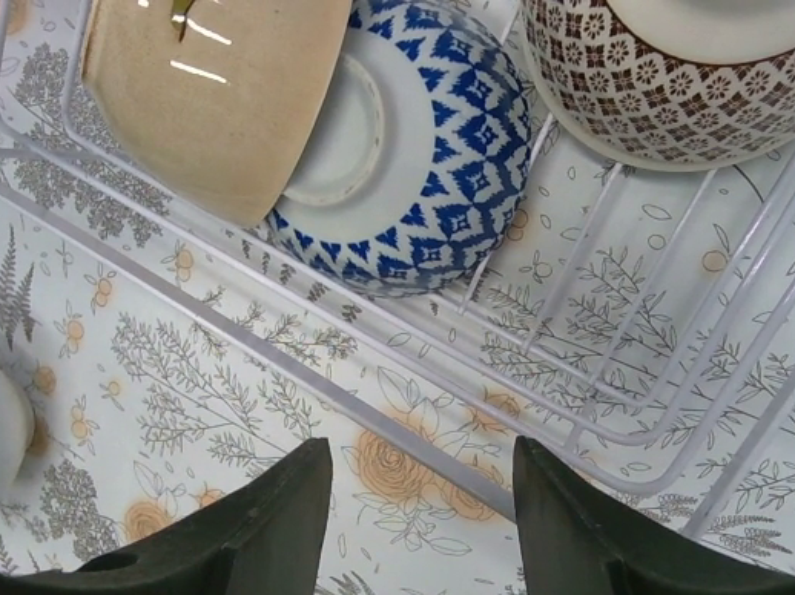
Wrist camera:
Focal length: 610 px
Question: would 5 cm of forward travel leave the gripper short of the blue bowl located at (427,210)
True or false?
Answer: True

Question: How far to go forward till I'm level with the beige bowl located at (668,85), in cm?
Answer: 8.3 cm

Question: Figure out whether the beige bowl located at (668,85) lies left or right of the hand.
Answer: Right

